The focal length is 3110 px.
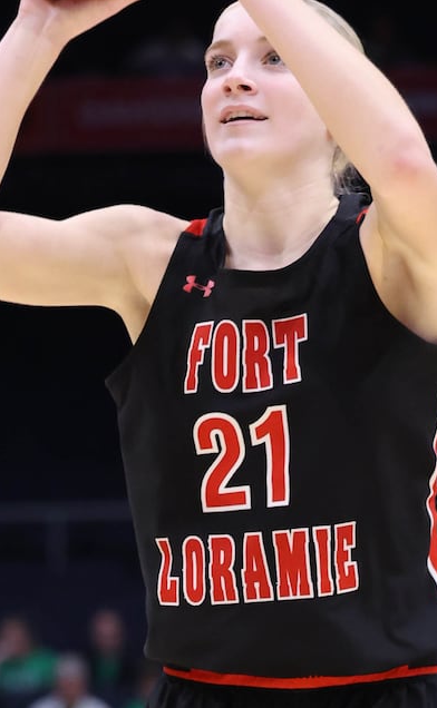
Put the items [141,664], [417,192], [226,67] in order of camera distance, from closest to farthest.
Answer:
1. [417,192]
2. [226,67]
3. [141,664]

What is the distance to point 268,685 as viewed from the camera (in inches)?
177

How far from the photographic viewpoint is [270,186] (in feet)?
16.1

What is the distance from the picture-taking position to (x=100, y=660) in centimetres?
2054

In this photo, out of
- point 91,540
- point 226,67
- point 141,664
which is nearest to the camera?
point 226,67

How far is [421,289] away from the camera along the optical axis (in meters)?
4.49

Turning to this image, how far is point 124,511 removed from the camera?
2512cm

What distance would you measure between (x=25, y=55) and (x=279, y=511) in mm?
803

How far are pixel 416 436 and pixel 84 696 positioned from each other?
14.5m

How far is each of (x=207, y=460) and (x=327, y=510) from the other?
23 centimetres

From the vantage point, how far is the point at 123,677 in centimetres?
2054

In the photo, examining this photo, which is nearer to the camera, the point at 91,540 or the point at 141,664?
the point at 141,664

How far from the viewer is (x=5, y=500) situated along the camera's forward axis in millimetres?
27784

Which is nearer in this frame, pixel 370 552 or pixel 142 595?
pixel 370 552

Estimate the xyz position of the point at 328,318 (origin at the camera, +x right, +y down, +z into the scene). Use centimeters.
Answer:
(16, -5, 466)

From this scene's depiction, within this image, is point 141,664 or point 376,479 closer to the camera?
point 376,479

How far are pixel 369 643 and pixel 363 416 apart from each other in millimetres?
350

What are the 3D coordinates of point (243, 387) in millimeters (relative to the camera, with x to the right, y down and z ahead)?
(37, 51, 4651)

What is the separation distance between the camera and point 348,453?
452 centimetres

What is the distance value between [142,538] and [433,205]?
0.85 meters

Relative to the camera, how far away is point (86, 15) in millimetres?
4861

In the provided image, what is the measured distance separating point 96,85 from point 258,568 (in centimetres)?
2163

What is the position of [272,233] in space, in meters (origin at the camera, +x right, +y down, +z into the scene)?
(0.09, -0.19, 4.97)
